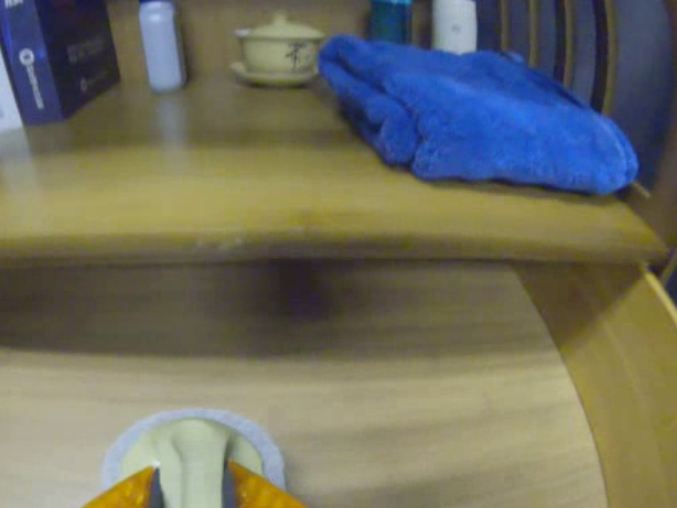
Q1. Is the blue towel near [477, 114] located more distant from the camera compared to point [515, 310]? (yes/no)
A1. No.

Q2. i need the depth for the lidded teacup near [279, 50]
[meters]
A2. 0.331 meters.

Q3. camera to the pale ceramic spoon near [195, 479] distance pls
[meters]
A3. 0.118 meters.

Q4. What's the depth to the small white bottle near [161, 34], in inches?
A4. 12.2 inches.

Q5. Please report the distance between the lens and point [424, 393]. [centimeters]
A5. 25.4 centimeters.

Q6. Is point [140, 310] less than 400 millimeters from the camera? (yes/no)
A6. Yes.

